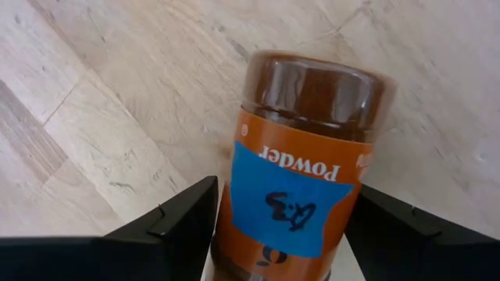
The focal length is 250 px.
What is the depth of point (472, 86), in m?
0.085
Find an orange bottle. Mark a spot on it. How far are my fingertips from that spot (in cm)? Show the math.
Where the fingertips would meet: pixel (276, 184), depth ≈ 10.9 cm
Orange bottle: pixel (316, 102), depth ≈ 6.2 cm
Ahead = object depth - fingertip depth = 6.2 - 10.9 = -4.7 cm
Right of the fingertips ≈ 0.5 cm
Down from the fingertips ≈ -2.8 cm
Straight-line distance = √(ahead² + right² + down²) = √((-4.7)² + 0.5² + (-2.8)²) = 5.5 cm
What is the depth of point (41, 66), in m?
0.118
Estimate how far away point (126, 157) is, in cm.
11.9
